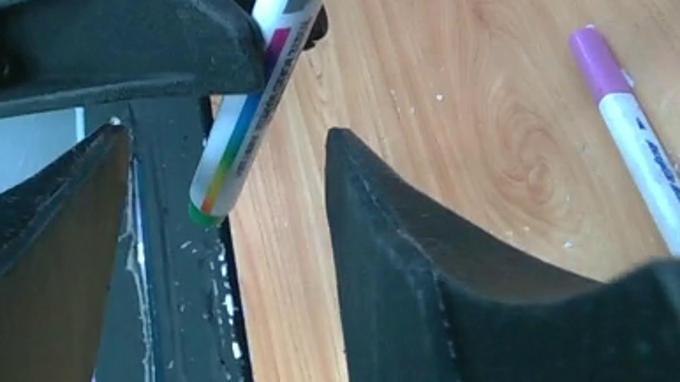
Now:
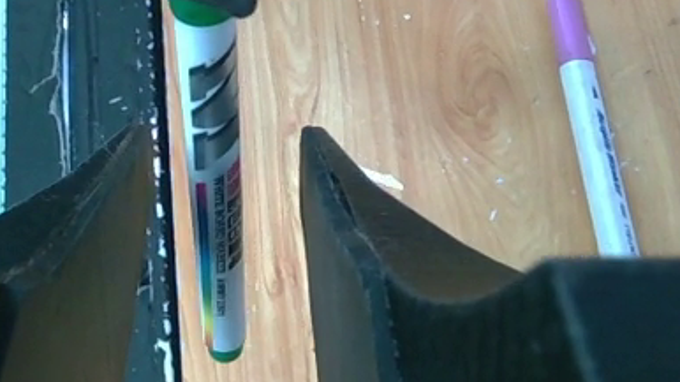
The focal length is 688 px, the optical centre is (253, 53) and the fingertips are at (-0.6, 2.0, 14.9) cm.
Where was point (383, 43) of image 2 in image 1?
[421, 128]
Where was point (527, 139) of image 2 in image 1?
[586, 192]
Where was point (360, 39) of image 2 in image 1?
[399, 130]
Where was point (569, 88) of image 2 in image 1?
[612, 125]
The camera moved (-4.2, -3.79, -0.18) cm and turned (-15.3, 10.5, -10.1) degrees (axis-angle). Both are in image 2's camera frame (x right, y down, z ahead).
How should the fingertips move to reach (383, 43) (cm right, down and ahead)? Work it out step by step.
In image 1: (421, 128)
Lens distortion: small
Without the rotation = (421, 128) rotated by (15.3, -10.5, 10.1) degrees = (293, -39)
Shift in x = 293 - 383 = -90 px
Pixels from centre = 293 - 253 = 40 px
Depth = (focal length * move right - pixels from centre * move ahead) / shift = (688 * (-4.2) - 40 * (-0.18)) / (-90) = (-2889.6 - (-7.2)) / (-90) = -2882.4 / (-90) = 32.0 cm
Right of the camera = (x - centre x) * depth / focal length = (383 - 253) * 32.0 / 688 = 6.0 cm
Down from the camera = (y - centre y) * depth / focal length = (43 - 53) * 32.0 / 688 = -0.5 cm
From the fingertips = (right, down, depth) - fingertips = (6.0, -0.5, 32.0) - (-0.6, 2.0, 14.9) = (6.6, -2.5, 17.1) cm
Would the fingertips close on that exact spot? no
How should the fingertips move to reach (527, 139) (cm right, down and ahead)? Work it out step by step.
In image 1: (586, 192)
Lens distortion: small
Without the rotation = (586, 192) rotated by (15.3, -10.5, 10.1) degrees = (424, 45)
Shift in x = 424 - 527 = -103 px
Pixels from centre = 424 - 253 = 171 px
Depth = (focal length * move right - pixels from centre * move ahead) / shift = (688 * (-4.2) - 171 * (-0.18)) / (-103) = (-2889.6 - (-30.78)) / (-103) = -2858.82 / (-103) = 27.8 cm
Right of the camera = (x - centre x) * depth / focal length = (527 - 253) * 27.8 / 688 = 11.1 cm
Down from the camera = (y - centre y) * depth / focal length = (139 - 53) * 27.8 / 688 = 3.5 cm
From the fingertips = (right, down, depth) - fingertips = (11.1, 3.5, 27.8) - (-0.6, 2.0, 14.9) = (11.7, 1.5, 12.9) cm
Would the fingertips close on that exact spot? no
